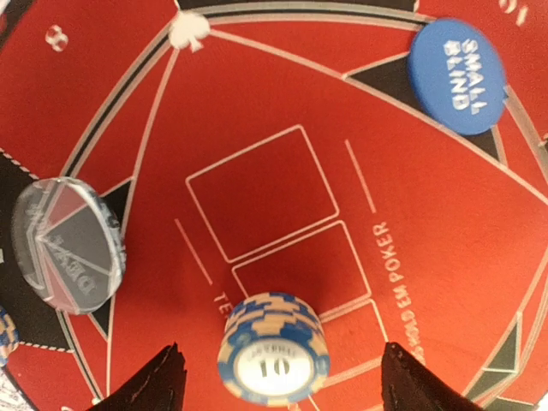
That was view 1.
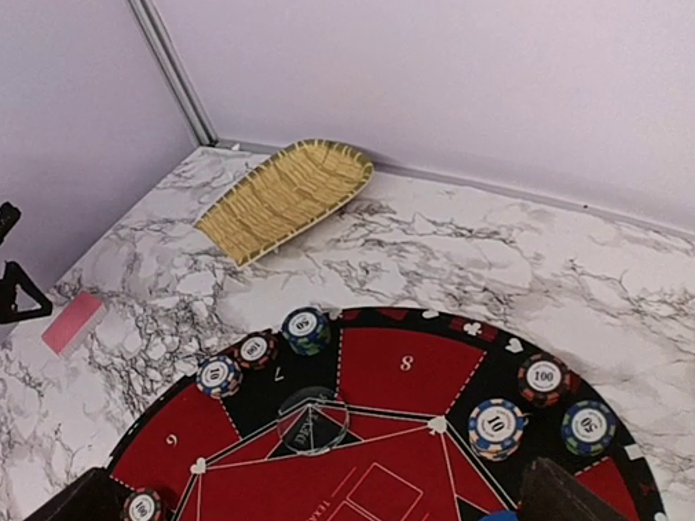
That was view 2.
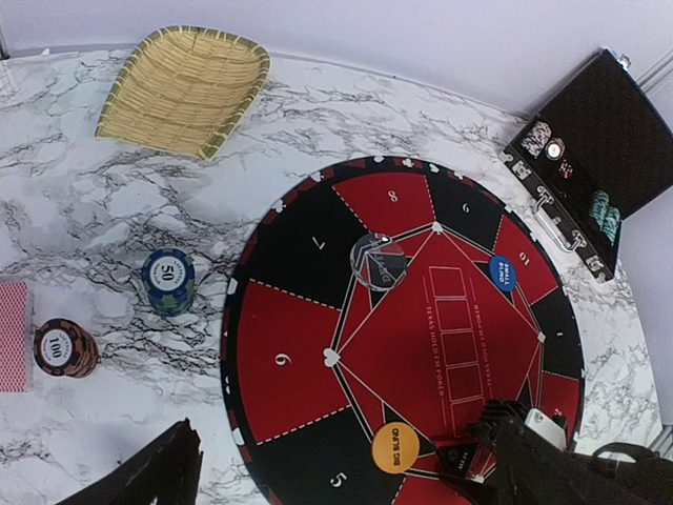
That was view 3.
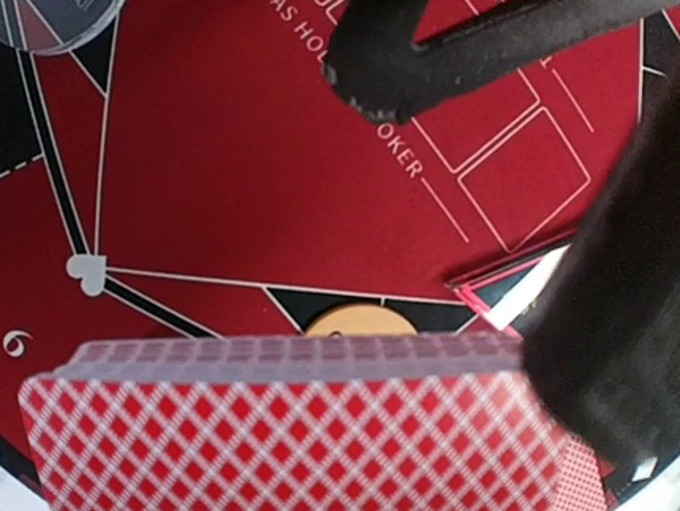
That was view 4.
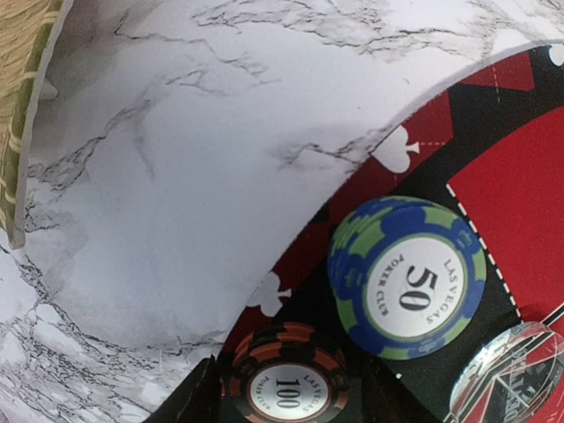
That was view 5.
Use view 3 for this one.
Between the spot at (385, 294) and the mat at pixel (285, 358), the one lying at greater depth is the spot at (385, 294).
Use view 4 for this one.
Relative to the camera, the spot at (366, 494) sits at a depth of 6 centimetres.
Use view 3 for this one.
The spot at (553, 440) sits 22 centimetres from the camera.
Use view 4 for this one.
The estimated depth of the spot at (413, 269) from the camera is 19 centimetres.
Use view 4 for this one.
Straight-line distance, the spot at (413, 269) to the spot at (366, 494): 14 centimetres.
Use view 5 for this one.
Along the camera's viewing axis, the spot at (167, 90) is 9 centimetres out.
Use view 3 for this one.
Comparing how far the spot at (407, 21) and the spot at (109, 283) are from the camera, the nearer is the spot at (109, 283).
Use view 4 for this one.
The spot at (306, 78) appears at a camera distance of 17 centimetres.
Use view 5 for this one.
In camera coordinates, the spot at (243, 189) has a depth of 9 centimetres.
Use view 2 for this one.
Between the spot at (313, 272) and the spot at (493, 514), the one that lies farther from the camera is the spot at (313, 272).
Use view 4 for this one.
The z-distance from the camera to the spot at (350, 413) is 5 centimetres.
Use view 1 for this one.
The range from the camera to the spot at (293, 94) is 9 centimetres.
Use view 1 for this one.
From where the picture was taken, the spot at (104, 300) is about 10 centimetres away.
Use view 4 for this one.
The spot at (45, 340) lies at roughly 18 centimetres from the camera.
